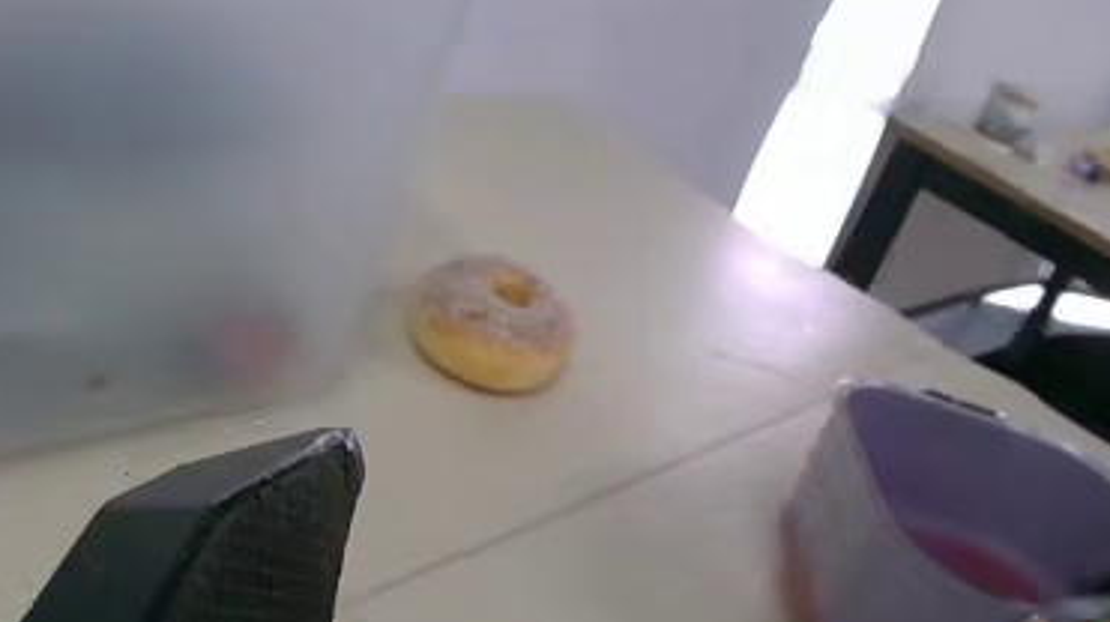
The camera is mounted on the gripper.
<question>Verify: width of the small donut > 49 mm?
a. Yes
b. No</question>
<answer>a.</answer>
